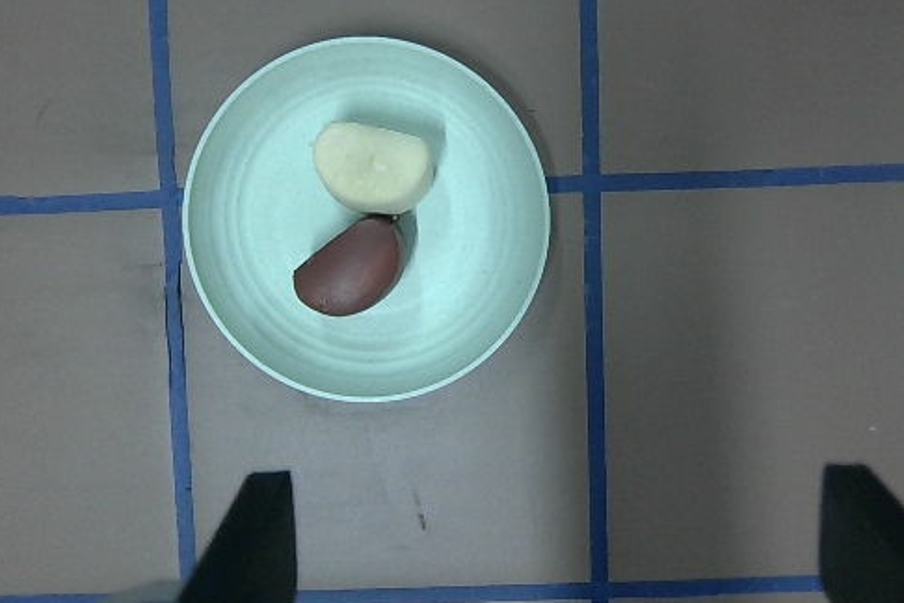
- the dark reddish-brown bun seen at (348, 267) side relative to gripper (left/right): Left.
- the pale green plate seen at (491, 233) distance from fingertips: 33.2 centimetres.
- the pale cream bun seen at (374, 164) distance from fingertips: 30.4 centimetres.
- the dark reddish-brown bun seen at (348, 267) depth: 45.1 centimetres.
